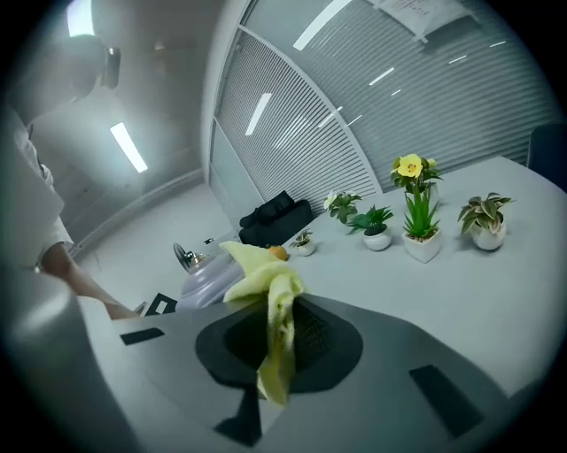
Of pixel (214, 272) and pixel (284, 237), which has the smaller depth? It's pixel (214, 272).
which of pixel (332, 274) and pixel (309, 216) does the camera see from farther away The more distant is pixel (309, 216).
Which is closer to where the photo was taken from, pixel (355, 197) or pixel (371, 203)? Closer: pixel (355, 197)
